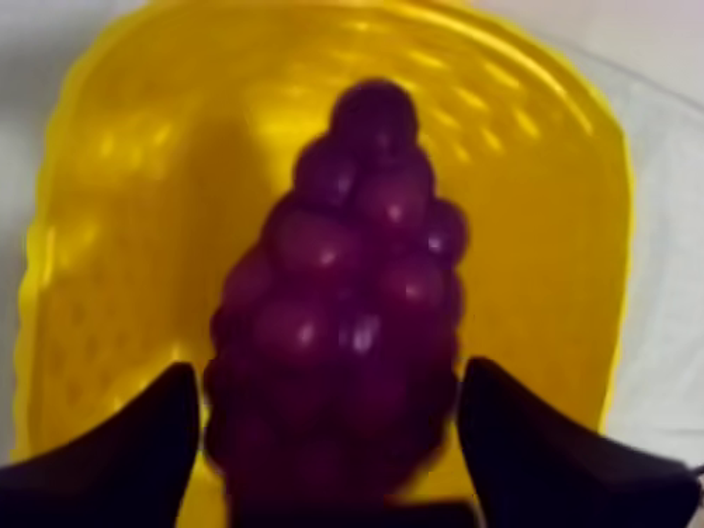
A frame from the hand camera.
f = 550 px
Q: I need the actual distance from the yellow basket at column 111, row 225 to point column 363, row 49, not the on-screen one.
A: Close to 11.5 centimetres.
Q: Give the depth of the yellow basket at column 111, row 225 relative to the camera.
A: Approximately 18.5 centimetres.
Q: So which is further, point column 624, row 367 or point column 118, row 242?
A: Point column 624, row 367 is more distant.
